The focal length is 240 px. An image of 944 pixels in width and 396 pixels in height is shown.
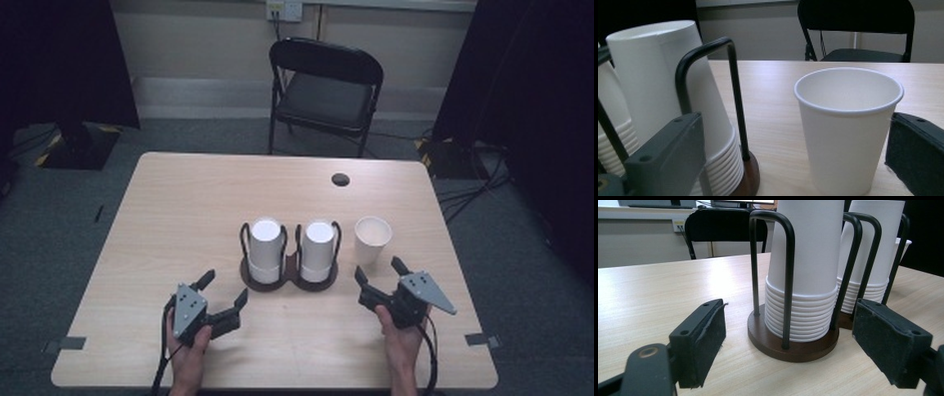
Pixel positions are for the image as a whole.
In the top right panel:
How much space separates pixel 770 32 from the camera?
1620 millimetres

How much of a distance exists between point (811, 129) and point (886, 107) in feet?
0.166

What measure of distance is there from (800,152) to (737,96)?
0.313ft

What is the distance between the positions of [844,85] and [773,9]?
1447 mm

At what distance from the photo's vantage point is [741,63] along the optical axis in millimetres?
540

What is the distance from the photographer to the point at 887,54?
1.164 meters

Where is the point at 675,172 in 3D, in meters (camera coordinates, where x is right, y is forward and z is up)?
(-0.029, 0.072, -0.023)

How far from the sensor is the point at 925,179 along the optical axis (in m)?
0.074

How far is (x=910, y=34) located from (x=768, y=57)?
1005 millimetres

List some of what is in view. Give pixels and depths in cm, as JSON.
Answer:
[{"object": "single cup", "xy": [846, 131], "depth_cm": 15.2}]

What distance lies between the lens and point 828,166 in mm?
175

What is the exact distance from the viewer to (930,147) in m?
0.071

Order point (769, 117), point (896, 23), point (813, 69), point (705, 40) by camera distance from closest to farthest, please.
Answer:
1. point (769, 117)
2. point (813, 69)
3. point (896, 23)
4. point (705, 40)

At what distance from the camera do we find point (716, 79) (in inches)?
18.24

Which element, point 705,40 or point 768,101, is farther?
point 705,40

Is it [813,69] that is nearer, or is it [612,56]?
[612,56]

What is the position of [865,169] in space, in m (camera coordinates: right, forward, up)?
(0.070, 0.173, -0.053)

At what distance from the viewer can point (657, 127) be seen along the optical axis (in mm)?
153
